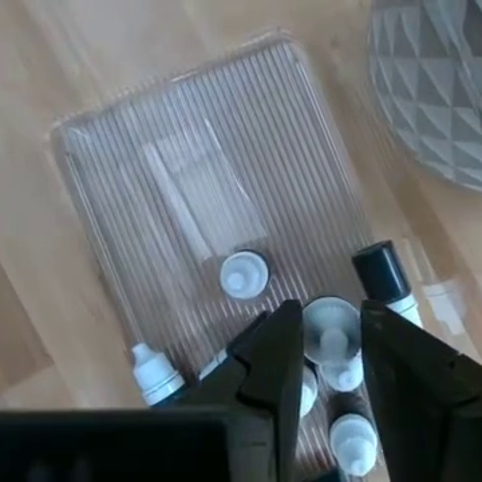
For the fingers to line up with the dark cap at 378,268, the hand should shift 2.4cm right.
Along where the gripper points, the separation between its tips and the dark cap at 378,268 is 6.9cm.
